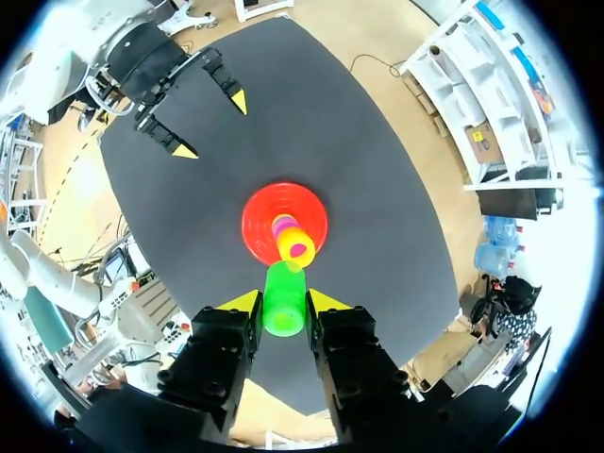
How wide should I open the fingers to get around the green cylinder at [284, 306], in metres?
0.023 m
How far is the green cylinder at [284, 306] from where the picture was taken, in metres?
0.097 m
